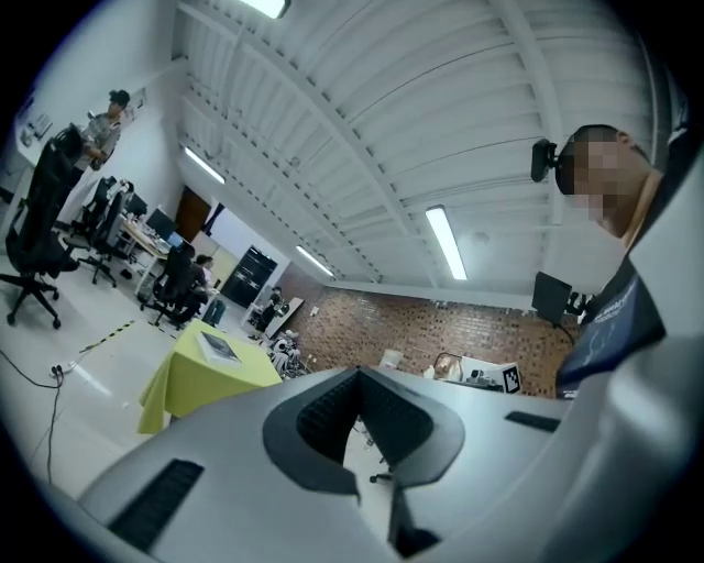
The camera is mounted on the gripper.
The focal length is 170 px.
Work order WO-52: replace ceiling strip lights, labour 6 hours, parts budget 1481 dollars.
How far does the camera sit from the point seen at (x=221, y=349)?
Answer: 2.3 ft
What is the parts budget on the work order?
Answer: The parts budget is 1481 dollars.
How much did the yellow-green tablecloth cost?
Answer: Can't tell from the photo.
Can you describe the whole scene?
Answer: This is a fisheye view of a bright indoor workspace with a white ribbed ceiling, strip lights and a brick-patterned wall. Black office chairs and desks with monitors are on the left, where one person stands and others sit further back. Another person, whose face is blurred, is close by on the right, and grey and black gripper parts fill the bottom of the view.
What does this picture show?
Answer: It shows a wide, tilted view of an office or lab with people, desks, office chairs and a table draped in a yellow-green cloth, seen past a gripper.
